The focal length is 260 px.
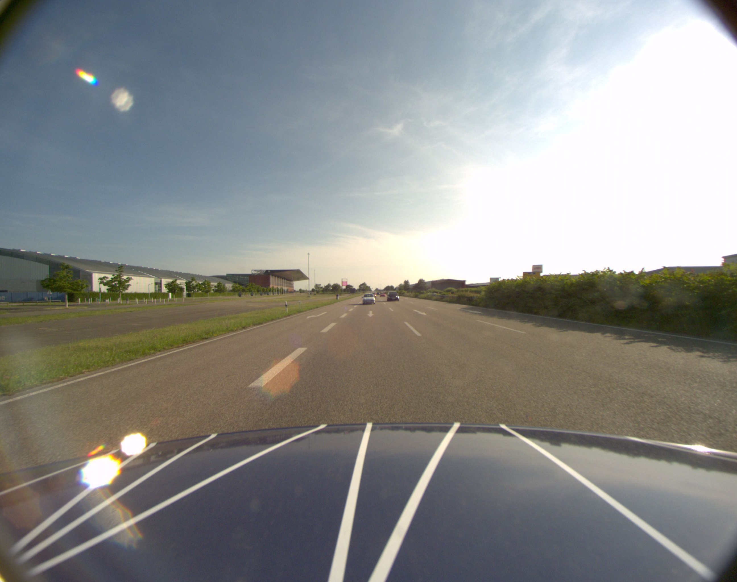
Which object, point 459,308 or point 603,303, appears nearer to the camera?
point 603,303

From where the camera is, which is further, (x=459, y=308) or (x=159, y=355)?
(x=459, y=308)

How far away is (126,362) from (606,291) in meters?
17.0

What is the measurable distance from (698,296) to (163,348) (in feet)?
55.4

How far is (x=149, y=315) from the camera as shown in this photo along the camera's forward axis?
29.2m

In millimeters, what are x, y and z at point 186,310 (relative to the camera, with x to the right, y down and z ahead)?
(-25672, 2337, 36129)

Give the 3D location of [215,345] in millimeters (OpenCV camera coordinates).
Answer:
(-5408, 1788, 9058)

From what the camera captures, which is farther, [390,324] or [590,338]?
[390,324]

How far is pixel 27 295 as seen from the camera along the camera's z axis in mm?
52332

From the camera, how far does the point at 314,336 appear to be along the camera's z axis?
10022 millimetres

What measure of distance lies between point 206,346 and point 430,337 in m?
7.73

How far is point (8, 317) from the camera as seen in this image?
2484 cm

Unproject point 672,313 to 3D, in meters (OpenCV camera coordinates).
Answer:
(9.98, 0.63, 8.55)

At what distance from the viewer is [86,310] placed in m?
33.7

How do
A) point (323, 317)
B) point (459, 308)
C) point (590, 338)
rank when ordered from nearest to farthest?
point (590, 338) < point (323, 317) < point (459, 308)

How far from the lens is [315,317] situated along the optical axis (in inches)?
697

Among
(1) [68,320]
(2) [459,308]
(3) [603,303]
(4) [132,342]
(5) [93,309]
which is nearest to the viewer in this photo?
(4) [132,342]

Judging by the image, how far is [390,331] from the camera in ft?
35.3

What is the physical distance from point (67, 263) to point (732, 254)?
297 ft

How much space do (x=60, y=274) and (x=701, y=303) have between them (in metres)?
58.1

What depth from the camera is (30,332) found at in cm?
1817

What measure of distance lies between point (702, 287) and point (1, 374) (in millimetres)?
19085

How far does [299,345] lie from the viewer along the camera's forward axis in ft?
27.9
